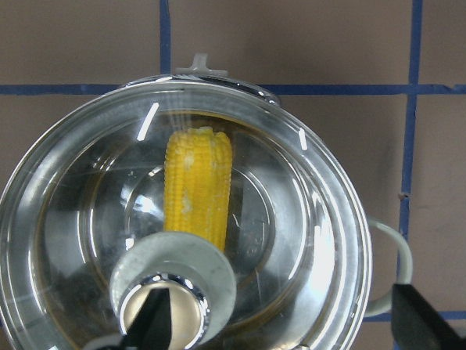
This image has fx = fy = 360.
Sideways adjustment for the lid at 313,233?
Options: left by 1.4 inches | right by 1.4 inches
right by 1.4 inches
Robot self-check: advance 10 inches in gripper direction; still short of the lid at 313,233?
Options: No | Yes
No
